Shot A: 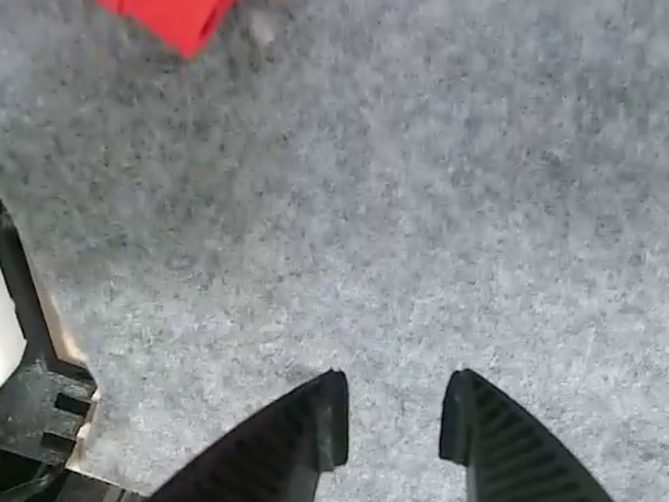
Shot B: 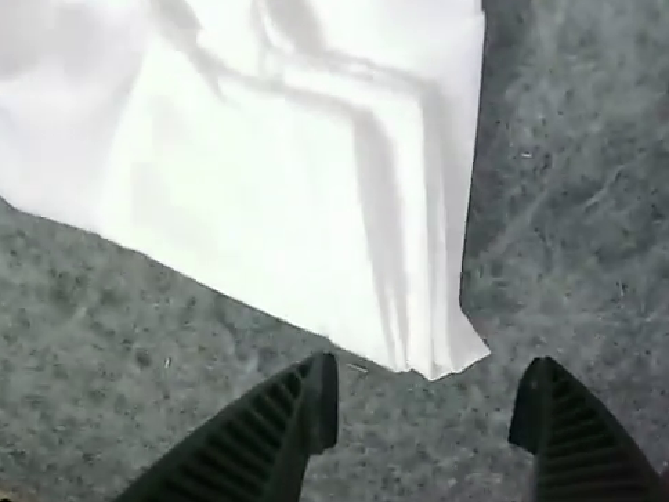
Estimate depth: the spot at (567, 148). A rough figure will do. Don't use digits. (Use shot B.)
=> eighteen centimetres
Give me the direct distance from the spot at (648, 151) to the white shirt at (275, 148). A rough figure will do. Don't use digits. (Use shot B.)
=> eleven centimetres
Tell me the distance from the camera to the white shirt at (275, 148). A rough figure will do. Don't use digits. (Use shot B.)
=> seventeen centimetres
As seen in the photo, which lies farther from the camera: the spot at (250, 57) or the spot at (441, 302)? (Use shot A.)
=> the spot at (441, 302)
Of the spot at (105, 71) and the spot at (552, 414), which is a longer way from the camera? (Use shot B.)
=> the spot at (105, 71)
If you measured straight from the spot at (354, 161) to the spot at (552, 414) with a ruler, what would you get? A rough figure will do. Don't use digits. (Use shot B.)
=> nine centimetres
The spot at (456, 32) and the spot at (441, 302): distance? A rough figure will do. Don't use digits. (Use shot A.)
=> nine centimetres
